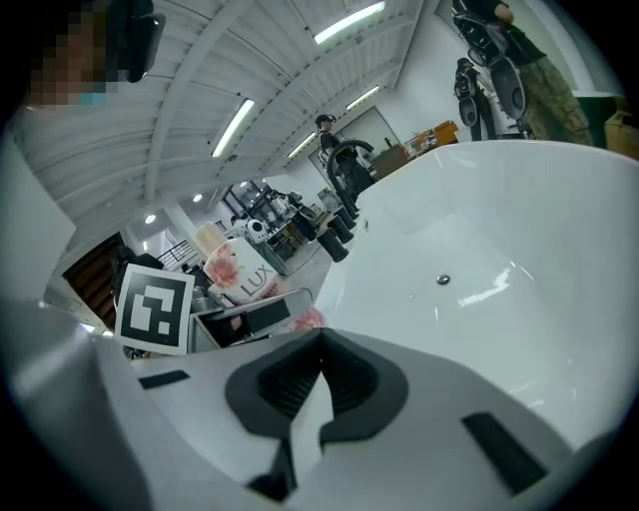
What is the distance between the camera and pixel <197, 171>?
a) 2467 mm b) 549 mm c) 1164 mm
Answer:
a
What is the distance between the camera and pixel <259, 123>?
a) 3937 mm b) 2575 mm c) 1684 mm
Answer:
b
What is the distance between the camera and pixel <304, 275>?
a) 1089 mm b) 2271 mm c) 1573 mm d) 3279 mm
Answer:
b
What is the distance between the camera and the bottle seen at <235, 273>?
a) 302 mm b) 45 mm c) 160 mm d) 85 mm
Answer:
c
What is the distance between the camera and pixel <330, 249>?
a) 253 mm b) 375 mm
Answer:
b
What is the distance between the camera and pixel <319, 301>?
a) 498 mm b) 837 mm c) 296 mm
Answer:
c
